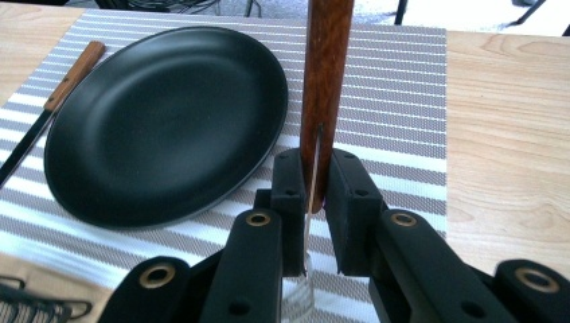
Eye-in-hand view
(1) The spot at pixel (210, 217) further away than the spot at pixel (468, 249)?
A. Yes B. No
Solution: A. Yes
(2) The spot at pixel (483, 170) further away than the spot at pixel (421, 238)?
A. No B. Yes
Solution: B. Yes
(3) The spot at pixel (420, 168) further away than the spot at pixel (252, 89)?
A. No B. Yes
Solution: A. No
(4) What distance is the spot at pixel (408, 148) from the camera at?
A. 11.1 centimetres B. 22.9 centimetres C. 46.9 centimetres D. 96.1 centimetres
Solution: B. 22.9 centimetres
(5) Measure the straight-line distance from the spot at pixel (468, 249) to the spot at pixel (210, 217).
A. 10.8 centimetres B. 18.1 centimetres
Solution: B. 18.1 centimetres
